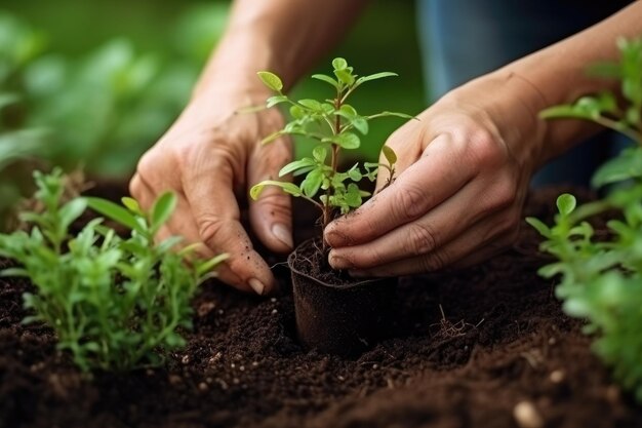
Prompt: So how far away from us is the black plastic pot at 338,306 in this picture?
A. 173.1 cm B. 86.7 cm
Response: B

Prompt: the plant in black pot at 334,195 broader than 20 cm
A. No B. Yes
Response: A

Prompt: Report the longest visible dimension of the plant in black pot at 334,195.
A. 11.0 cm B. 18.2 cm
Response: B

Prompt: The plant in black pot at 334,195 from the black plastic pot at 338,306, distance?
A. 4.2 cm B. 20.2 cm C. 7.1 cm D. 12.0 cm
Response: C

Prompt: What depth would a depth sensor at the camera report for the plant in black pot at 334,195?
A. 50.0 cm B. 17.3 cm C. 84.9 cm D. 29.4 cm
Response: C

